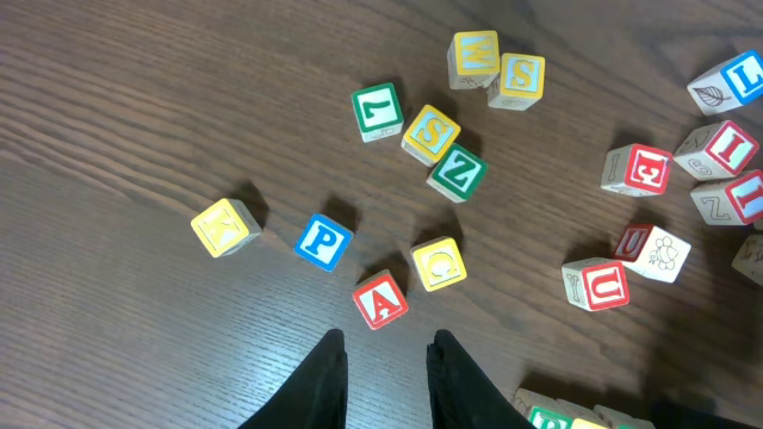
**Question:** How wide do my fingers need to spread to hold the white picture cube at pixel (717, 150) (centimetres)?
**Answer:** ~4.1cm

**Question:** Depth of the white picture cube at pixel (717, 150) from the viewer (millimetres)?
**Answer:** ~269mm

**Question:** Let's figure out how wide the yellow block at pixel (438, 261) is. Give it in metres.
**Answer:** ~0.032m

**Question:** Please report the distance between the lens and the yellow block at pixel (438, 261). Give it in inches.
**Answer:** ~10.4in

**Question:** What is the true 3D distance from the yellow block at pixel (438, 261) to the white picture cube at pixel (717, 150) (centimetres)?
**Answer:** ~21.1cm

